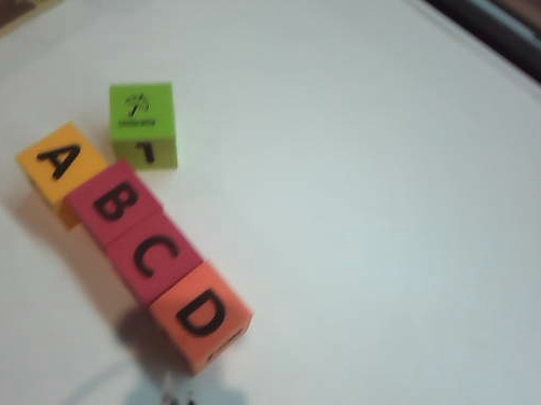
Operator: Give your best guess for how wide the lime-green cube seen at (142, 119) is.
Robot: 1.9 inches
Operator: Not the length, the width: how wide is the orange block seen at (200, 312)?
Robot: 2.0 inches
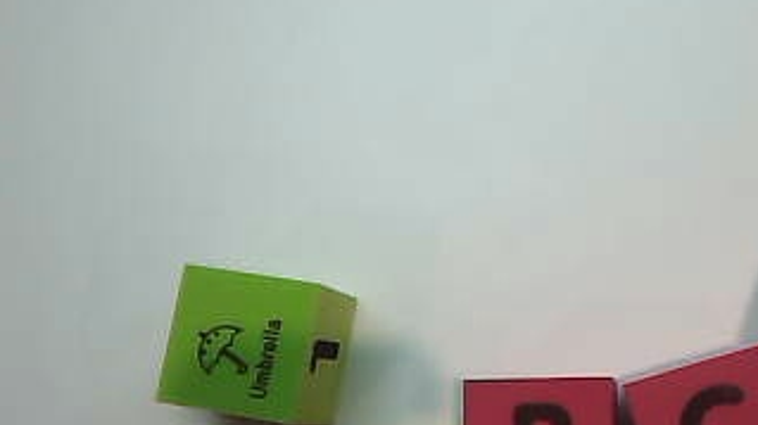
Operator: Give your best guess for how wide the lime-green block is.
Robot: 2.6 inches
